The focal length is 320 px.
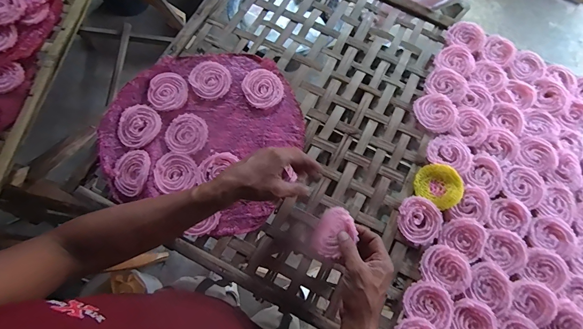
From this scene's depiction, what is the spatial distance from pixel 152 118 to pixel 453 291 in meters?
0.578

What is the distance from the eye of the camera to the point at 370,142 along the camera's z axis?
1.912ft

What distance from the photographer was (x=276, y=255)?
525 millimetres

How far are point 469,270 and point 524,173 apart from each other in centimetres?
20.4

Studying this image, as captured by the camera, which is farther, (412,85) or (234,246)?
(412,85)

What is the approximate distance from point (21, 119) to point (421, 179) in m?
0.681

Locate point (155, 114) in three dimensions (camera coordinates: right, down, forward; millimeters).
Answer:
(-243, -89, 577)

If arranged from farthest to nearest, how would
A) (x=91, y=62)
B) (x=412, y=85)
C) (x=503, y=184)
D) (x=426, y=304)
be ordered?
(x=91, y=62) > (x=412, y=85) > (x=503, y=184) > (x=426, y=304)

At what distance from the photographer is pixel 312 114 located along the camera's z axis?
59.4 centimetres

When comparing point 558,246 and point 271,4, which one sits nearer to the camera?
point 558,246

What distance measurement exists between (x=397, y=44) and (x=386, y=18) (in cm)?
6.0

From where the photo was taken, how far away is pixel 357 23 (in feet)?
2.137

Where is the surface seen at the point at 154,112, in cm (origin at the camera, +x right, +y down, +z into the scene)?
(-24.5, -9.2, 57.8)

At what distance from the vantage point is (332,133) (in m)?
0.585

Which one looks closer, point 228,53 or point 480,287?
point 480,287

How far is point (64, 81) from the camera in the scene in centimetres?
150.3

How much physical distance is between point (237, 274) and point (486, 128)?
50.4cm

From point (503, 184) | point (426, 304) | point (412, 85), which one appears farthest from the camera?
point (412, 85)

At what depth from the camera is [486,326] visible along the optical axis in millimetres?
494

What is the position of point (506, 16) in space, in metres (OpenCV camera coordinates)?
(1.165, -0.797, 1.750)

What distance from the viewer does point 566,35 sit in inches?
67.78

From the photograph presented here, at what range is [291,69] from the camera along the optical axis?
0.620 metres

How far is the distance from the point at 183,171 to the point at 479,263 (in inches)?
20.07
